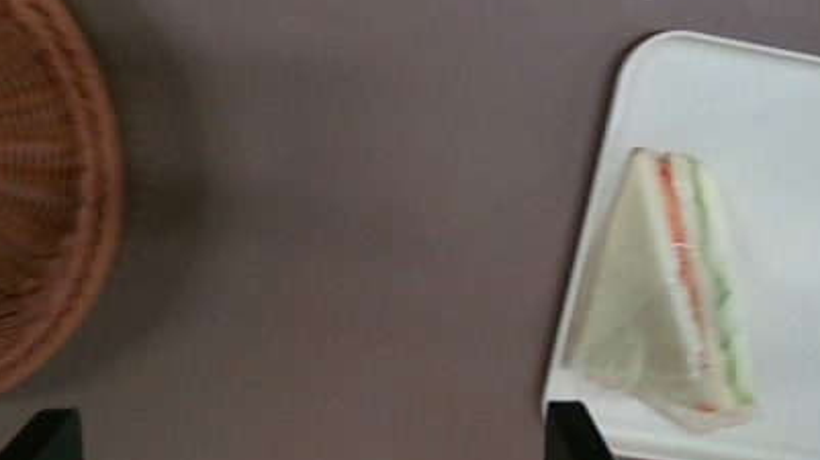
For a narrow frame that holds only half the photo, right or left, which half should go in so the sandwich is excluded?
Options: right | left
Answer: left
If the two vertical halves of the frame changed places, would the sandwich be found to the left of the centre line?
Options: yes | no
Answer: yes
